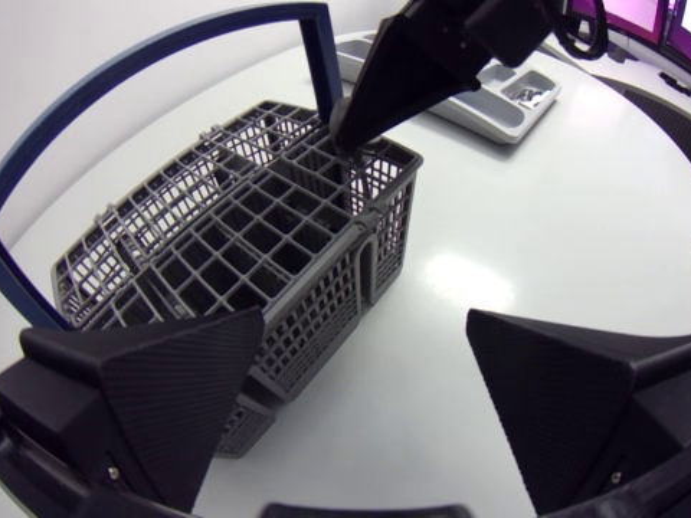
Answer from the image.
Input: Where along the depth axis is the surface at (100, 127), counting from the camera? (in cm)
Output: 41.3 centimeters.
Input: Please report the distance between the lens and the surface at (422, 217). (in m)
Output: 0.315 meters.
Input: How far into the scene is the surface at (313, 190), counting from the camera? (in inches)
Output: 7.3 inches.
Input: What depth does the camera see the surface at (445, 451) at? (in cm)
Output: 19.3 centimeters.
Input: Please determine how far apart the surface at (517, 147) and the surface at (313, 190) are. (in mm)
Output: 333 millimeters.
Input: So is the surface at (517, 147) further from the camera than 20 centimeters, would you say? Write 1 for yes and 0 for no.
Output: 1
